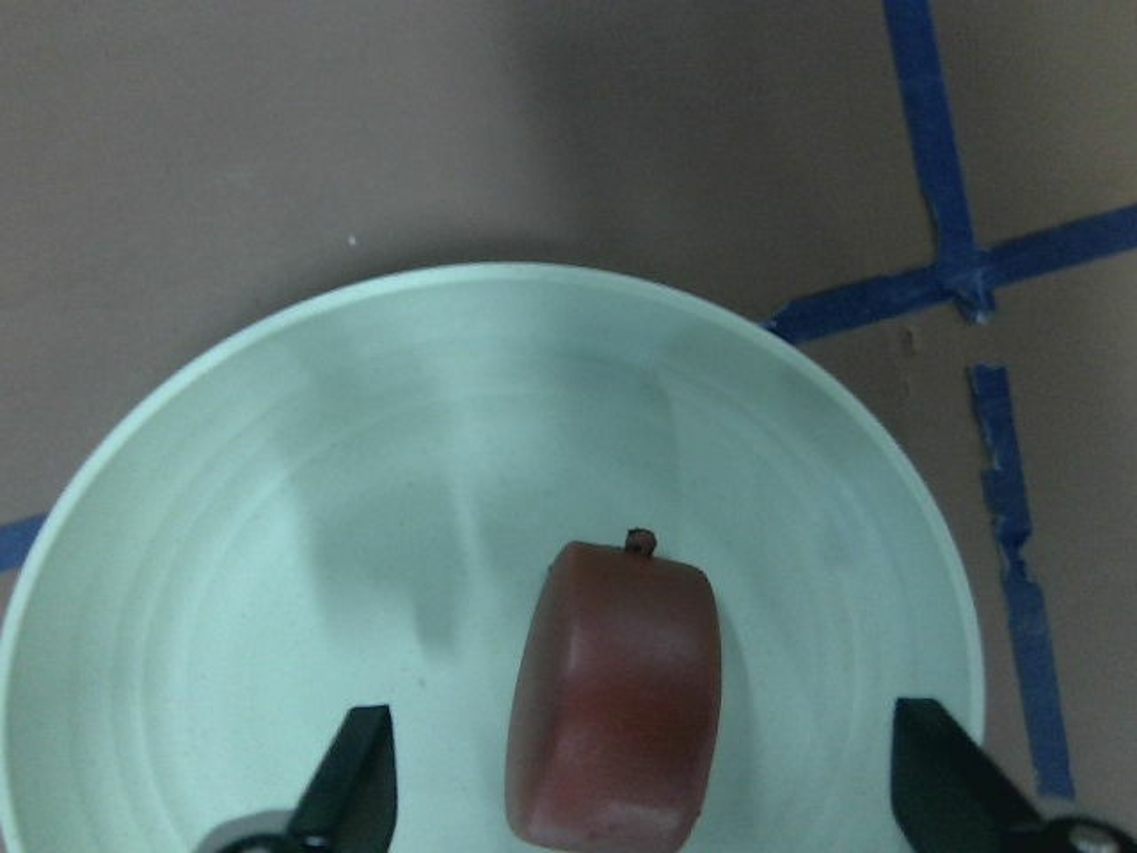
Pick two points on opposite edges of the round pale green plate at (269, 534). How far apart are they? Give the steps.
True size ≈ 17.7 cm
Edges: (29, 558), (960, 558)
Size in the image = 960 - 29 = 931 px
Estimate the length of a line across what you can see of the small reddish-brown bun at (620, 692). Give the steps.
True size ≈ 3.9 cm
Edges: (517, 678), (719, 706)
Size in the image = sqrt((719 - 517)^2 + (706 - 678)^2) = 204 px
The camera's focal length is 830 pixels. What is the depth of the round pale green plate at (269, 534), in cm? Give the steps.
Distance = focal length * true size / size in the image = 830 * 17.7 / 931 = 15.8 cm
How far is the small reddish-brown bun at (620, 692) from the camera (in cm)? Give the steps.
Distance = focal length * true size / size in the image = 830 * 3.9 / 204 = 15.9 cm
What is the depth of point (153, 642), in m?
0.172
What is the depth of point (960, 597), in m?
0.169
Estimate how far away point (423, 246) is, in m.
0.175
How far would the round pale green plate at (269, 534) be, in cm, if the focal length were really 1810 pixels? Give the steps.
Distance = focal length * true size / size in the image = 1810 * 17.7 / 931 = 34.4 cm
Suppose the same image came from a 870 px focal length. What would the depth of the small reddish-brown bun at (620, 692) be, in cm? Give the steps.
Distance = focal length * true size / size in the image = 870 * 3.9 / 204 = 16.6 cm
